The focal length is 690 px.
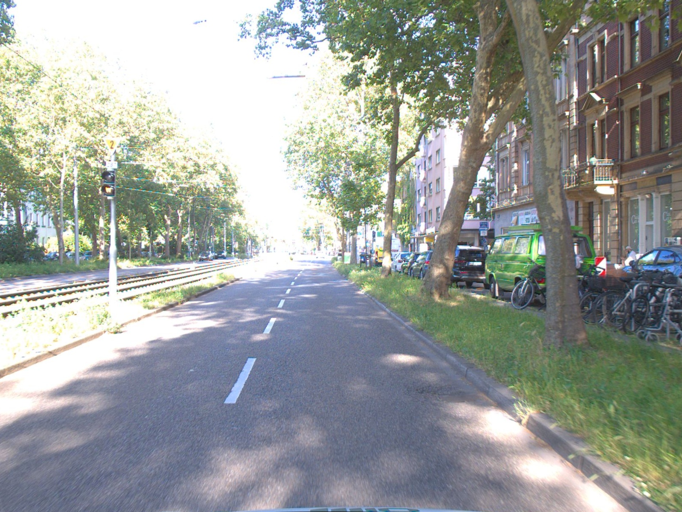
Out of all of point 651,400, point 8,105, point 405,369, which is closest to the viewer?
point 651,400

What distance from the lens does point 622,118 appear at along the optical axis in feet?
99.2

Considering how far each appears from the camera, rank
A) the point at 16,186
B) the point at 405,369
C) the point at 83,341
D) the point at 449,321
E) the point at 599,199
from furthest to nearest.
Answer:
the point at 16,186
the point at 599,199
the point at 449,321
the point at 83,341
the point at 405,369

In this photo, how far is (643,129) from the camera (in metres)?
28.3

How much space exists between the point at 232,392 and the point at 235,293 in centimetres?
1693

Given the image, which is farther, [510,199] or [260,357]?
[510,199]

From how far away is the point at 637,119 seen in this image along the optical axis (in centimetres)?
2925

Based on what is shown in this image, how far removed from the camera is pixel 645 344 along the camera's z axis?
9074 mm

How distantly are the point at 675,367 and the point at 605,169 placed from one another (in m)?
25.8

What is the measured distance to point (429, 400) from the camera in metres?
7.29

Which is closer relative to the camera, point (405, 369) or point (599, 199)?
point (405, 369)

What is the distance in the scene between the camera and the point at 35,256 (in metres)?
51.9

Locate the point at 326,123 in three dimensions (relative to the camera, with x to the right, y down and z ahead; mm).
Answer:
(-1091, -9266, 50528)

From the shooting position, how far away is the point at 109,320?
40.2 ft

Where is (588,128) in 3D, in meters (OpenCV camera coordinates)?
(11.95, -5.86, 33.37)

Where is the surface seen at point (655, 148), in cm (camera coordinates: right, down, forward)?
(1242, -405, 2739)

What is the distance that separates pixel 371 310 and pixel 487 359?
9376mm

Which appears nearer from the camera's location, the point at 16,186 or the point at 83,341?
the point at 83,341

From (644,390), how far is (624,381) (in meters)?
0.52

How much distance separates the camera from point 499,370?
818 centimetres

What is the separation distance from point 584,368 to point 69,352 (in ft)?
23.3

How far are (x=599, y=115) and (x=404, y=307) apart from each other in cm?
2044

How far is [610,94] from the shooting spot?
30987 millimetres
